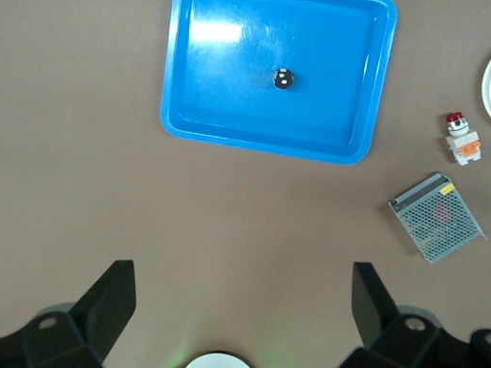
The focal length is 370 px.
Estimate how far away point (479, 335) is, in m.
0.099
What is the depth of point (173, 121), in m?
0.590
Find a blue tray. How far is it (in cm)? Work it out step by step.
Pixel: (243, 26)
Edge pixels: (168, 46), (382, 81)
Apparent size = sqrt((382 - 168)^2 + (81 - 46)^2) = 217 px
True size ≈ 33.1 cm
Depth = focal length * true size / apparent size = 370 * 33.1 / 217 = 56.4 cm
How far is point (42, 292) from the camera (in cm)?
67.7
